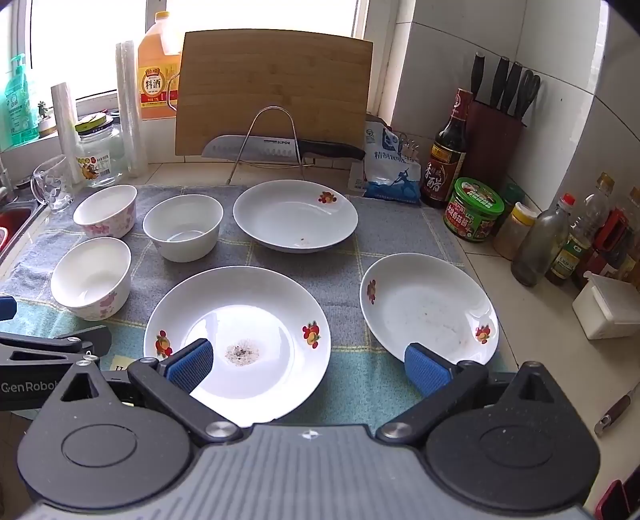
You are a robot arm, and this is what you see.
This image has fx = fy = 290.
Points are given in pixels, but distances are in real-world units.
Between the spot at pixel (283,397) and the spot at pixel (439,105), the distance is 60.9 cm.
Out of the spot at pixel (151,377) and the spot at pixel (209,182), the one further from the camera is the spot at pixel (209,182).
Measured from the camera, the spot at pixel (329,172) is 60.9 cm away.
The spot at pixel (439,105) has a depth from the camera of 51.1 cm.
Of the spot at pixel (541,223) and the spot at pixel (283,397), the camera is farther from the spot at pixel (541,223).
Along the camera's viewing axis, the spot at pixel (464,421) is 5.3 cm out.
From the spot at pixel (329,172) to the spot at pixel (209,182) it is 25.2 cm.
